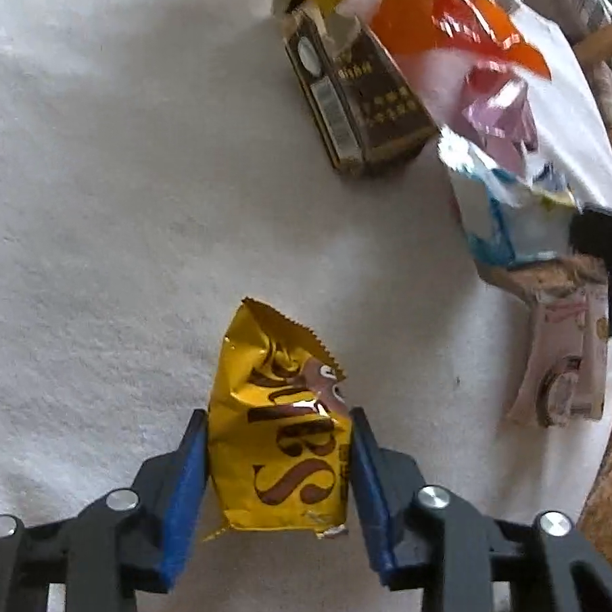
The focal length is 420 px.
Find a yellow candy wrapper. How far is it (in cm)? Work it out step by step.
Pixel: (280, 433)
Opposite edges: (278, 531), (279, 311)
Span in pixels = √((279 − 278)² + (531 − 311)²) = 220 px
True span ≈ 5.7 cm
Distance = focal length × true span / span in pixels = 420 × 5.7 / 220 = 10.9 cm
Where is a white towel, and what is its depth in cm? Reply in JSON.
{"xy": [94, 196], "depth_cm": 12.7}
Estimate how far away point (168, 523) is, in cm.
6.8
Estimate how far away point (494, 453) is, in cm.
17.7
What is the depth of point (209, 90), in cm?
14.9
